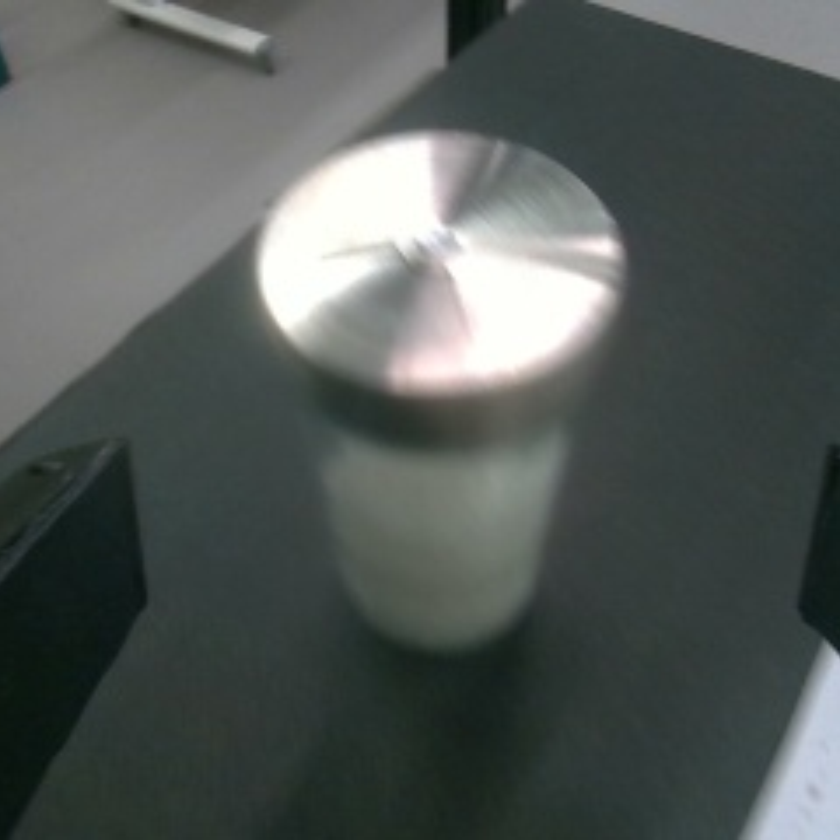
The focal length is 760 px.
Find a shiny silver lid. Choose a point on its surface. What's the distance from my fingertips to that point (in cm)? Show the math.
Where the fingertips would meet: at (457, 470), depth: about 11.4 cm
Shiny silver lid: at (439, 250), depth: about 11.7 cm
Forward = object depth - fingertip depth = 11.7 - 11.4 = 0.3 cm
Right of the fingertips: about -0.2 cm
Down from the fingertips: about -3.4 cm
Straight-line distance = sqrt(forward^2 + right^2 + down^2) = sqrt(0.3^2 + (-0.2)^2 + (-3.4)^2) = 3.4 cm
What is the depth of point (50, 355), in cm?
137.2
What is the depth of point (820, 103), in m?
0.268
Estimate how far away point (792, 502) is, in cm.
18.5
